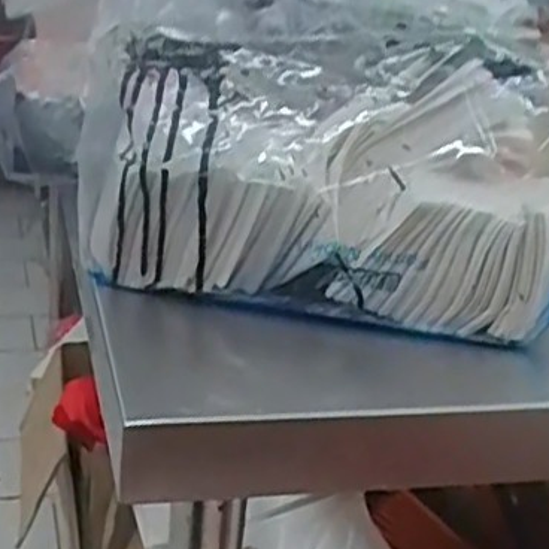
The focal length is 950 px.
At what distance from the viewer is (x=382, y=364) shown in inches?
19.40

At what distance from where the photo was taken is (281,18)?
1.825ft

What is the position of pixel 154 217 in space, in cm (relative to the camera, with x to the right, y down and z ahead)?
(-6.2, -3.0, 48.7)

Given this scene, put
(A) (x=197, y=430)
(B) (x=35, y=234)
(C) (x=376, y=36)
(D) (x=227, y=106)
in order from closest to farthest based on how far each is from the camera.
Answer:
(A) (x=197, y=430) → (D) (x=227, y=106) → (C) (x=376, y=36) → (B) (x=35, y=234)

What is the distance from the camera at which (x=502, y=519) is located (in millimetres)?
997

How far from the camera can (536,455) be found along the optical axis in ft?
1.46

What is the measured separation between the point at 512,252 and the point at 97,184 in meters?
0.23

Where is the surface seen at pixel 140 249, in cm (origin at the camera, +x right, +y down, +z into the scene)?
(-7.0, -1.3, 49.4)

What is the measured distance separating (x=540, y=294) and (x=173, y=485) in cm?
20.6

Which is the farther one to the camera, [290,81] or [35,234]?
[35,234]

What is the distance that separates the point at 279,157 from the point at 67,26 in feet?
0.92

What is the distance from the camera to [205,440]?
1.284 ft

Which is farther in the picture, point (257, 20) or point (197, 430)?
point (257, 20)

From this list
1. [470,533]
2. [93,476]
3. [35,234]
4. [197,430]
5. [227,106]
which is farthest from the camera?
[35,234]

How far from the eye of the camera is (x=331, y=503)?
1.00 meters

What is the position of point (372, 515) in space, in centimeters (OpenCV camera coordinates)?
(10.3, 25.4, 99.9)

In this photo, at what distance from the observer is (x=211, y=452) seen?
394mm

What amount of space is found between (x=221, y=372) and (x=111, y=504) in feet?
2.15

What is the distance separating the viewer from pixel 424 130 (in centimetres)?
52.6

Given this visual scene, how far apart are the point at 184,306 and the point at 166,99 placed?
10.6 cm

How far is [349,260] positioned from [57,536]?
3.871 ft

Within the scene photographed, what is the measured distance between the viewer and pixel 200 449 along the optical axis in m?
0.39

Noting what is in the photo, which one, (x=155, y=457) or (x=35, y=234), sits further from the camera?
(x=35, y=234)
